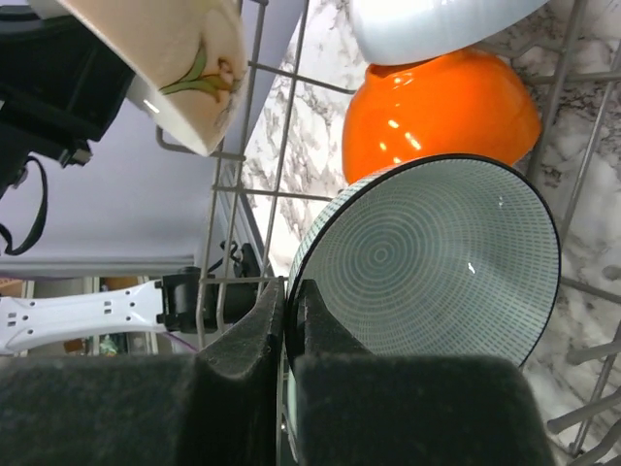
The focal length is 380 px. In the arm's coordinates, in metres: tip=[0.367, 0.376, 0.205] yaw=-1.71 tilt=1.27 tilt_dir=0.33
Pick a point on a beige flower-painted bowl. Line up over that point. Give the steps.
Beige flower-painted bowl: pixel (181, 46)
Where the gripper would land: (390, 285)
Offset right in the image ≈ -0.021 m
Offset up in the image ≈ 0.100 m
Image right, in the arm's axes = (cos(yaw), sin(yaw)) = (cos(-1.71), sin(-1.71)) = (-0.139, -0.990)
Image up, in the arm's axes = (-sin(yaw), cos(yaw)) = (0.990, -0.139)
Move = offset right × image right + offset up × image up = -0.021 × (-0.139, -0.990) + 0.100 × (0.990, -0.139) = (0.102, 0.007) m
Target = tip + move = (0.367, 0.376) + (0.102, 0.007) = (0.469, 0.383) m
Distance to move = √(0.102² + 0.007²) = 0.102 m
Lined up before moving (within 0.02 m)? 0.102 ≥ 0.02, so no
